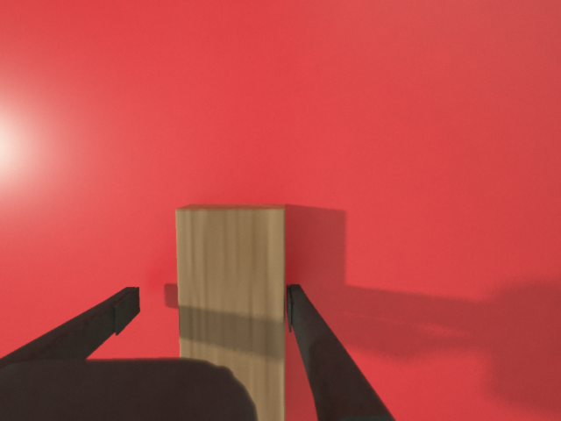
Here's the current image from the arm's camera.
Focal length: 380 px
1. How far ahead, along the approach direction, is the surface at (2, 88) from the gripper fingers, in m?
0.015 meters
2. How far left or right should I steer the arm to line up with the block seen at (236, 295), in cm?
right by 1.2 centimeters
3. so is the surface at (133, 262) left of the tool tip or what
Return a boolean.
true
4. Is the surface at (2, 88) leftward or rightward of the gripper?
left
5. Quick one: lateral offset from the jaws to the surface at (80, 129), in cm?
left by 6.2 centimeters
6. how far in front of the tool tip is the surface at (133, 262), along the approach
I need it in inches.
0.5 inches
